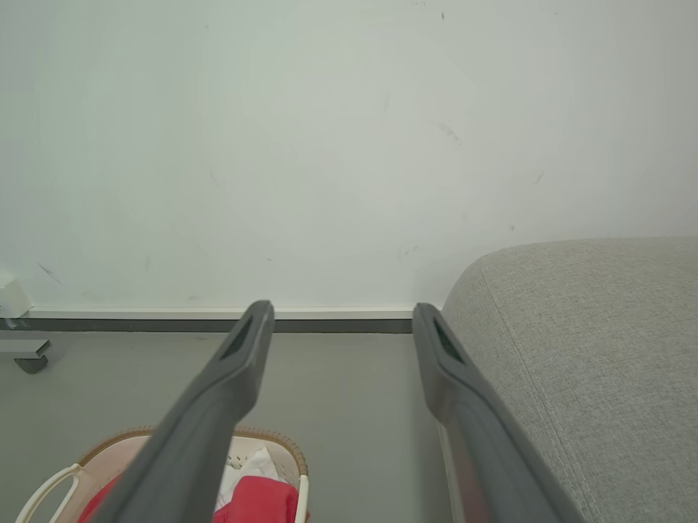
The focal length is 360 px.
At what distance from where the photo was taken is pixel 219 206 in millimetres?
709

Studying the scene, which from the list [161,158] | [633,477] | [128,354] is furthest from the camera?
[128,354]

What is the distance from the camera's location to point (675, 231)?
25.51 inches

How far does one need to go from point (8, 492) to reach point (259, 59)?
0.827 m

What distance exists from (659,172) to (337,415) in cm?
71.0

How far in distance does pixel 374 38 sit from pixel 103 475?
725mm

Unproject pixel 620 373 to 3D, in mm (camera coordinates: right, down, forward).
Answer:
(195, 80, 244)

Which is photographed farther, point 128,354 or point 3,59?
point 128,354

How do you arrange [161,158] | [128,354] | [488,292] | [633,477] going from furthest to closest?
1. [128,354]
2. [161,158]
3. [488,292]
4. [633,477]

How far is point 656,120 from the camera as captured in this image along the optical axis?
0.567m

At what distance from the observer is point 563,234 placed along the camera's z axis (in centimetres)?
66.9

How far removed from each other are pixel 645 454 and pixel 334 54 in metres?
0.608

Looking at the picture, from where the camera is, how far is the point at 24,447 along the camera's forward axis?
60.5 cm

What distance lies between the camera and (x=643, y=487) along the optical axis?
0.602 feet

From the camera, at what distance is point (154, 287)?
0.819m

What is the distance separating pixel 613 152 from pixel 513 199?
171 millimetres

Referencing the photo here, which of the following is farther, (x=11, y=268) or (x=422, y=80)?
(x=11, y=268)

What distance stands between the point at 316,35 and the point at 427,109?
0.671 feet

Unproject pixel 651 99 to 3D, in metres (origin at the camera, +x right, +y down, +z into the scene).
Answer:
(0.474, -0.256, 0.554)

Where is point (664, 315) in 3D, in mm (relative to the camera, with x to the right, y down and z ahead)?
(254, 43, 274)

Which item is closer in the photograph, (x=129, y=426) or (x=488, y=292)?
(x=488, y=292)

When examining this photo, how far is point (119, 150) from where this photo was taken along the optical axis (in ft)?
2.203

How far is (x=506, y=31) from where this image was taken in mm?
535
